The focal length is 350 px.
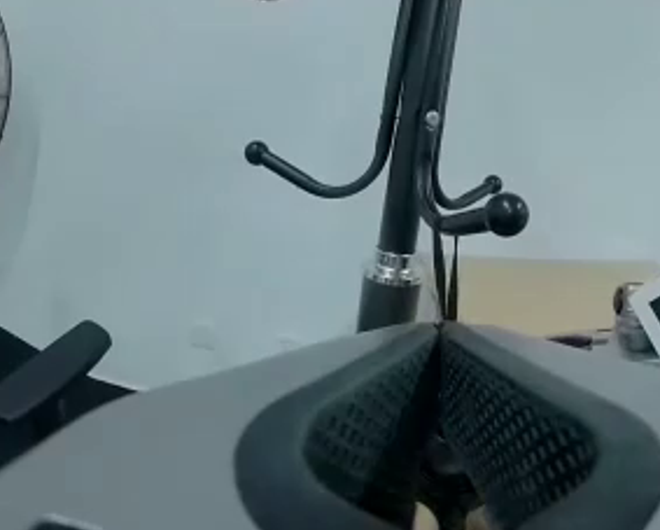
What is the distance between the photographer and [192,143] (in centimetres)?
114.6

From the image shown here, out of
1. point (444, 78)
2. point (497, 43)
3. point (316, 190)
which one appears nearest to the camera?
point (444, 78)

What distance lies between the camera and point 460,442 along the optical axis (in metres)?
0.102

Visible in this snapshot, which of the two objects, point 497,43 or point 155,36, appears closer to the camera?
point 497,43

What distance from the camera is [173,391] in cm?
8.5

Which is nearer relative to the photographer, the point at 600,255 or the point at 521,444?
the point at 521,444

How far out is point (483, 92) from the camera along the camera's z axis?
1.000 metres

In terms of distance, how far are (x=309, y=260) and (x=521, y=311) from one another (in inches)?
27.54

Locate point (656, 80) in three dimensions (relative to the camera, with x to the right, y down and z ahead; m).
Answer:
(1.293, -0.672, 0.885)

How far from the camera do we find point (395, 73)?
0.253 meters

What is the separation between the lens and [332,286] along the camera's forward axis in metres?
1.256

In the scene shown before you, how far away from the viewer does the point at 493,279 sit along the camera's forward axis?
0.981 metres

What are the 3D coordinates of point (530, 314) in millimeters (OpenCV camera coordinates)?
(449, 137, 756)

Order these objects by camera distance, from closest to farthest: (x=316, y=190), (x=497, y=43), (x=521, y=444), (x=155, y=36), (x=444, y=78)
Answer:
(x=521, y=444) → (x=444, y=78) → (x=316, y=190) → (x=497, y=43) → (x=155, y=36)

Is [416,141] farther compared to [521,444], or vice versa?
[416,141]

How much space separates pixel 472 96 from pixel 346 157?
47.4cm

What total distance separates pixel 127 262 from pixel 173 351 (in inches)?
14.24

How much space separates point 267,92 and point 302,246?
0.513 meters

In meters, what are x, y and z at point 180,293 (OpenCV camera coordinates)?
(-0.528, 0.112, 1.325)

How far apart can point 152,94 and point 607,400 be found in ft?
4.488

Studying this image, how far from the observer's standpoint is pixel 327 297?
127.3 cm

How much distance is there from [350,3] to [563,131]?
0.888 meters

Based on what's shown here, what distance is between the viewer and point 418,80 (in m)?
0.241
